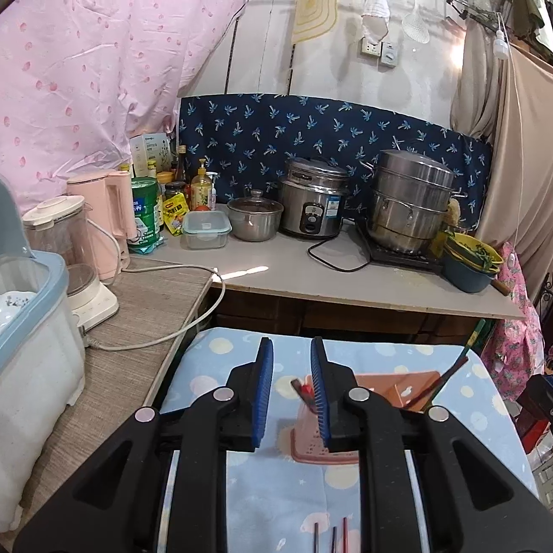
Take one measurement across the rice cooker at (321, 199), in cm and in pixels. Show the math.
True size ≈ 22.4 cm
Edges: (279, 195), (344, 202)
Size in the image = √((344 - 279)² + (202 - 195)²) = 65 px
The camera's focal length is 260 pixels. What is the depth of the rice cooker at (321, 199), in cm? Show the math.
Distance from the camera = focal length · true size / size in the image = 260 · 22.4 / 65 = 89.6 cm
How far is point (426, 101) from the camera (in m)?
0.929
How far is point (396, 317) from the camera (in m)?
0.801
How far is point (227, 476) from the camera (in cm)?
27.4
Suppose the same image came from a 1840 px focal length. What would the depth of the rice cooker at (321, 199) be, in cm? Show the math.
Distance from the camera = focal length · true size / size in the image = 1840 · 22.4 / 65 = 634.1 cm
